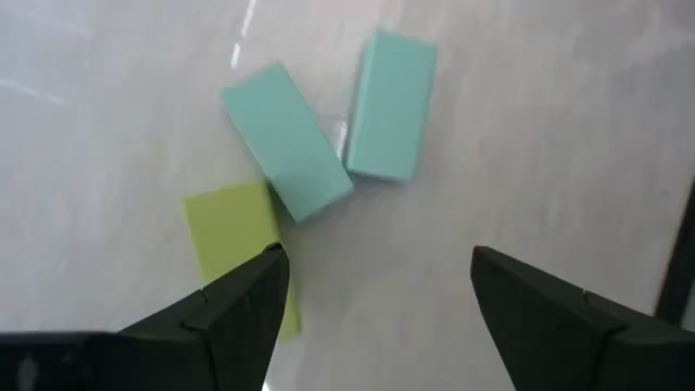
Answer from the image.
- In the image, to move the light teal block at (268, 112) to the yellow-green block at (230, 217), is the direction down or up?
= down
- Based on the image, is the light teal block at (268, 112) less than 0.06 m across?
= Yes
